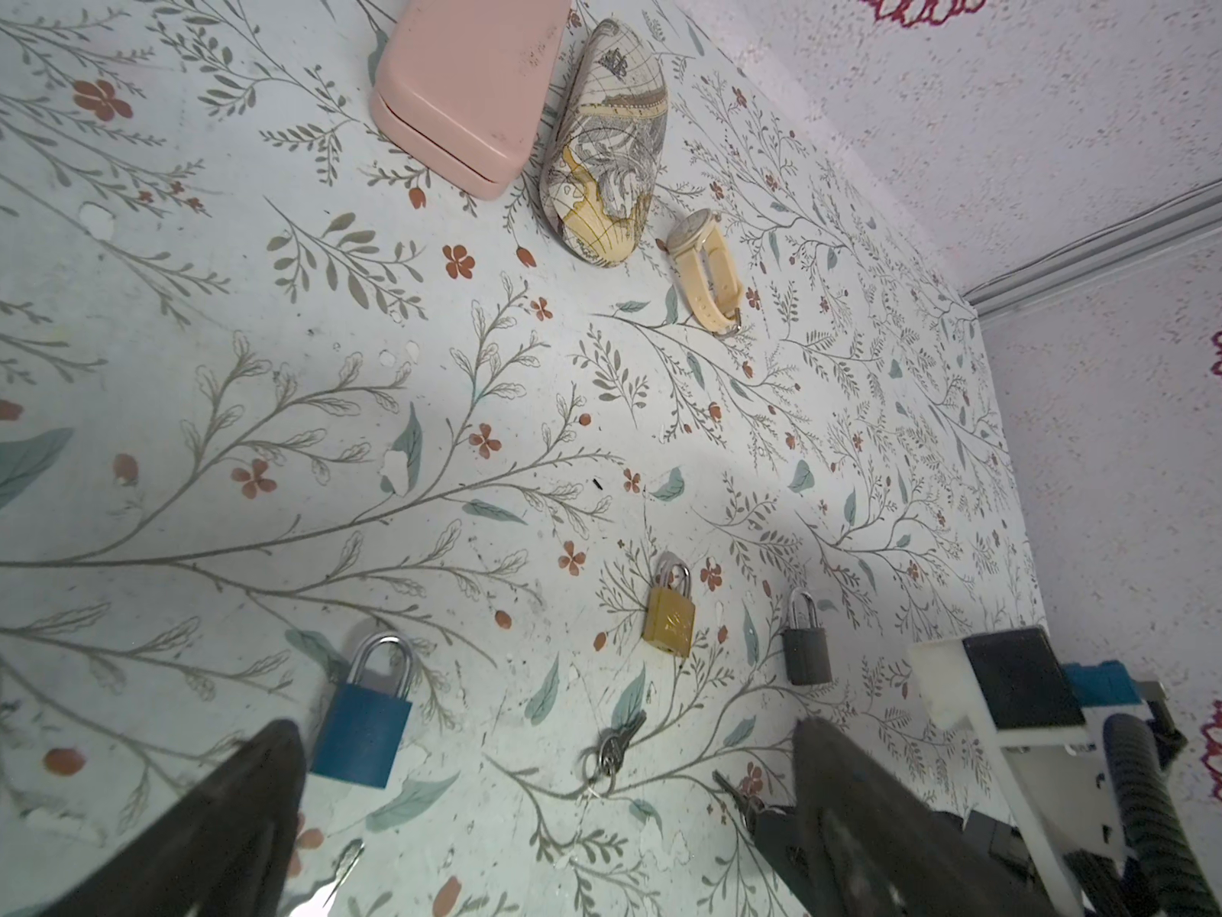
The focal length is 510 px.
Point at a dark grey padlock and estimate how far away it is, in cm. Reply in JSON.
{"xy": [807, 654], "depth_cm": 29.1}
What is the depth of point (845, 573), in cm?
35.5
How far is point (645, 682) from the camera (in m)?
0.237
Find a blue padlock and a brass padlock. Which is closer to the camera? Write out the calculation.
Blue padlock: at (364, 724), depth ≈ 16.0 cm
Brass padlock: at (670, 606), depth ≈ 24.3 cm
Compare the depths: 16.0 < 24.3
Closer to the camera: blue padlock
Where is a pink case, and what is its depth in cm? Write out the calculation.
Position in the image: (467, 65)
Endpoints: (380, 60), (543, 104)
Size in the image = √((543 − 380)² + (104 − 60)²) = 169 px
Real size ≈ 7.4 cm
Depth = focal length × real size ÷ size in the image = 510 × 7.4 ÷ 169 = 22.3 cm
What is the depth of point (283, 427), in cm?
17.7
